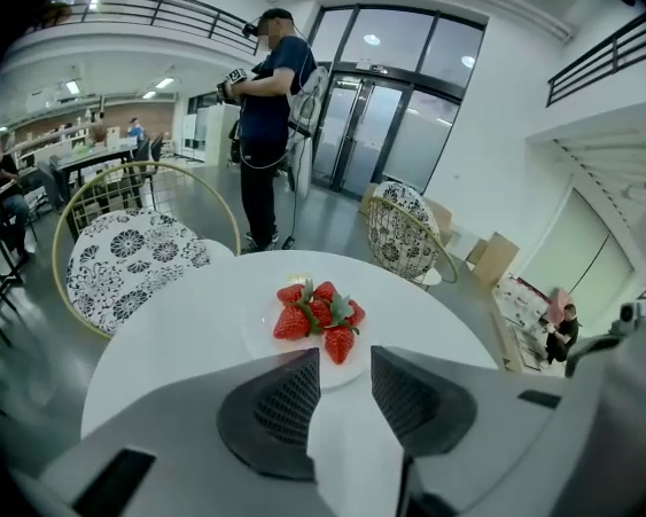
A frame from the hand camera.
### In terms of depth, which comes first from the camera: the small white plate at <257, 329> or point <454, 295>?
The small white plate at <257, 329>

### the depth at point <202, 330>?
Around 0.15 m

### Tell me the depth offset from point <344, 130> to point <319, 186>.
Around 0.67 m

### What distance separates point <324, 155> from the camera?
Around 3.49 m

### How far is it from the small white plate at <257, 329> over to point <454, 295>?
Around 2.12 m

